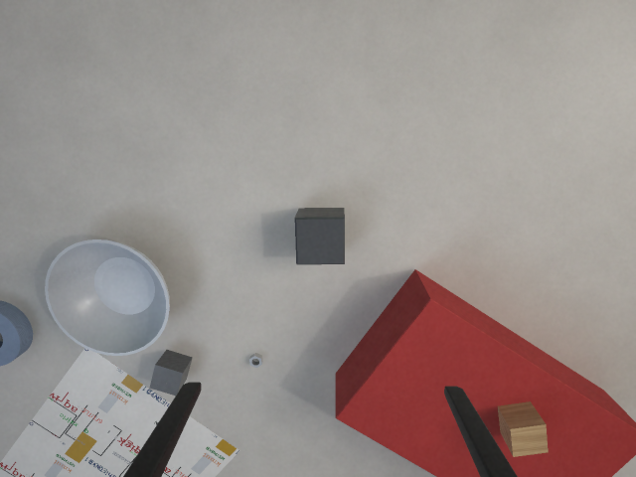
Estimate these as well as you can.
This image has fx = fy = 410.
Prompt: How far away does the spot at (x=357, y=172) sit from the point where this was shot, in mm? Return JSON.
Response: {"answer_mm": 385}

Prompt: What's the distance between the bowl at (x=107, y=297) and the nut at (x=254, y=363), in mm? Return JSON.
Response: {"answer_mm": 168}

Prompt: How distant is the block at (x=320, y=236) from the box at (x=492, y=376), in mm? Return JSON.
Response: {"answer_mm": 192}

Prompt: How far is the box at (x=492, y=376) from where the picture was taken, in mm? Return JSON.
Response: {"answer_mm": 356}

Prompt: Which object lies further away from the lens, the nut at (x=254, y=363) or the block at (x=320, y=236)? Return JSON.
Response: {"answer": "nut"}

